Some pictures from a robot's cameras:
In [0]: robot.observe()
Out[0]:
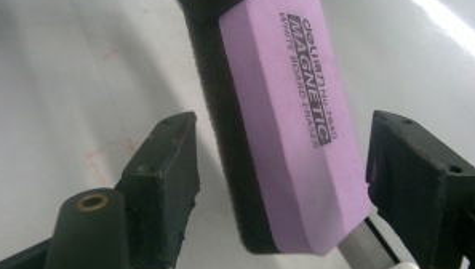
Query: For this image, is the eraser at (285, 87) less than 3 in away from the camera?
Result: No.
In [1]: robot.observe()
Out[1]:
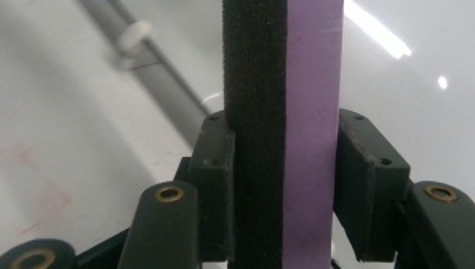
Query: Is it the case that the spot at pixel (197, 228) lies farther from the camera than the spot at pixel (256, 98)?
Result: No.
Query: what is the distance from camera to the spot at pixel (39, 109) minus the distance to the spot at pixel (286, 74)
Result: Approximately 4.7 in.
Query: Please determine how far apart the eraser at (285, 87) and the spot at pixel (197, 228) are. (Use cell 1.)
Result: Approximately 1.5 in.
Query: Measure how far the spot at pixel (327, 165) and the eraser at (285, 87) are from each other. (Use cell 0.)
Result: Approximately 1.2 in.
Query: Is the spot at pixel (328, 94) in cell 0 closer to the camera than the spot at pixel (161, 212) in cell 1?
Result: No.
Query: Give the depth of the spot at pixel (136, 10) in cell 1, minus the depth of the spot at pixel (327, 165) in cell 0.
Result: 4.4 in.
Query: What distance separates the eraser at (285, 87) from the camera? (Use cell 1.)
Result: Approximately 3.2 in.
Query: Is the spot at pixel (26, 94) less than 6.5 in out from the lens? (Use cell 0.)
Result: No.
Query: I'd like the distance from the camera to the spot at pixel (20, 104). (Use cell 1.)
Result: Approximately 7.8 in.
